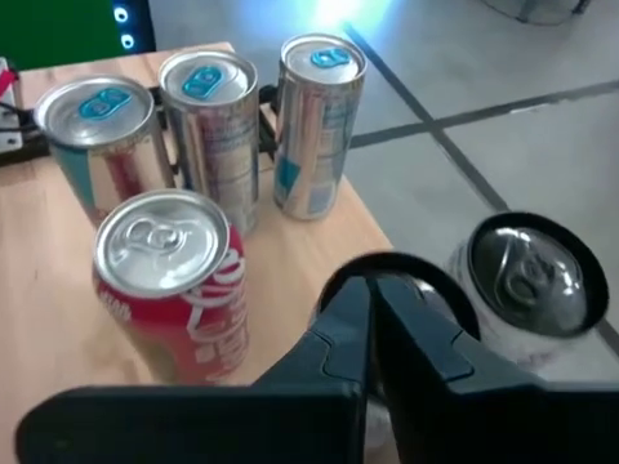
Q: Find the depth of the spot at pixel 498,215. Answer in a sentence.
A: The image puts the spot at pixel 498,215 at a depth of 0.5 feet.
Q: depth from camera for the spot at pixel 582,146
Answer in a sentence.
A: From the viewpoint of this photo, the spot at pixel 582,146 is 6.7 feet away.
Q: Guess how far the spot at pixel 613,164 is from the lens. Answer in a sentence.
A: The spot at pixel 613,164 sits 6.5 feet from the camera.
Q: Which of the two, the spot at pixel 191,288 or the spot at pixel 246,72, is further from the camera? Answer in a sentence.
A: Depth comparison of the spot at pixel 191,288 and the spot at pixel 246,72: the farther is the spot at pixel 246,72.
